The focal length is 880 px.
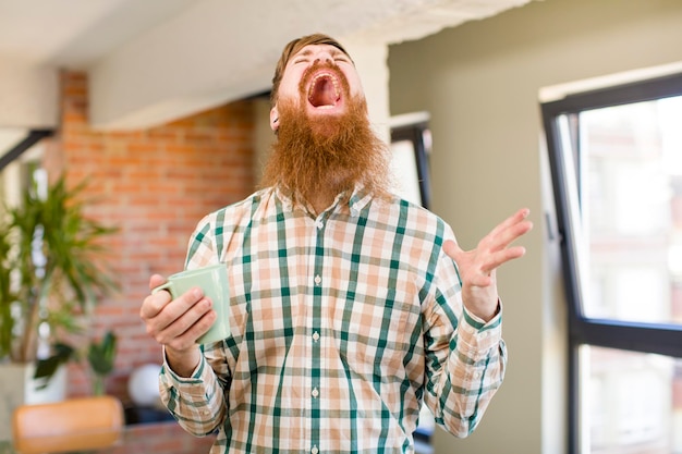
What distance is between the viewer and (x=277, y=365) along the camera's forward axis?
1434mm

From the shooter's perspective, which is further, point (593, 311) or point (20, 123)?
point (20, 123)

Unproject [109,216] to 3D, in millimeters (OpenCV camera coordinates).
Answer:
(-1584, -75, 6008)

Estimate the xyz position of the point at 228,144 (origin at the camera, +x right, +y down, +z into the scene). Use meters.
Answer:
(-0.82, -0.60, 6.39)

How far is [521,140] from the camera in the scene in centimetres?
338

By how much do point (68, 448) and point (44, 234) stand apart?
7.94ft

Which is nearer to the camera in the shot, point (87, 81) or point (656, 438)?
point (656, 438)

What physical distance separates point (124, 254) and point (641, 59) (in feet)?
13.5

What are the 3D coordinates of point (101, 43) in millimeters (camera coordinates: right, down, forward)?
(-1434, -1104, 5266)

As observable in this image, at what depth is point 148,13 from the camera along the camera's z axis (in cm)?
450

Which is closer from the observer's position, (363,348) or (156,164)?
(363,348)

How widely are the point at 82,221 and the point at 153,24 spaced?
4.93 feet

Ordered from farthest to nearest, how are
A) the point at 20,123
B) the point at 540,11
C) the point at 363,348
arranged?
the point at 20,123, the point at 540,11, the point at 363,348

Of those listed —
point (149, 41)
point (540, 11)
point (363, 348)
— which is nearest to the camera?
point (363, 348)

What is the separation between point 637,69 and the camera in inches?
112

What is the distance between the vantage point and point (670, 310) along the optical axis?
10.2 feet

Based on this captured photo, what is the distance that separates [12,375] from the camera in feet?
17.3

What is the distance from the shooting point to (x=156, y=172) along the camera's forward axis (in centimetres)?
615

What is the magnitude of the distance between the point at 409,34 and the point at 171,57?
6.36 feet

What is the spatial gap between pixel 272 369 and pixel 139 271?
483cm

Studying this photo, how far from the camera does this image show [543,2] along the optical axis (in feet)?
10.4

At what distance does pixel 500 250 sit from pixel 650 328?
215 cm

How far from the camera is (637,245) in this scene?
3268mm
